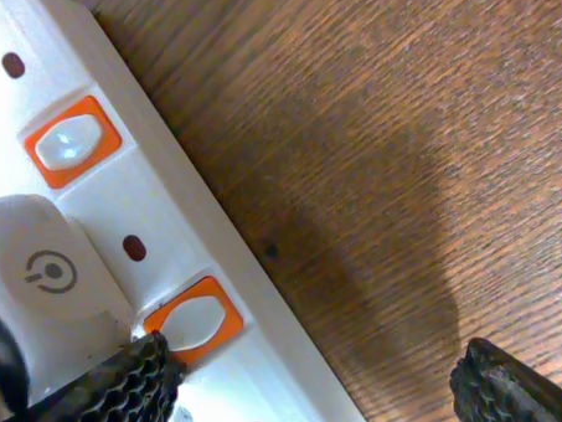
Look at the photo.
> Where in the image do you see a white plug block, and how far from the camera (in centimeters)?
(44, 277), 8.0 cm
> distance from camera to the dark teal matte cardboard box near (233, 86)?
I don't see any dark teal matte cardboard box in this image.
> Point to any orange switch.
(192, 320)
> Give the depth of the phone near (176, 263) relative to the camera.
I'd need a view that shows the phone, and this one doesn't.
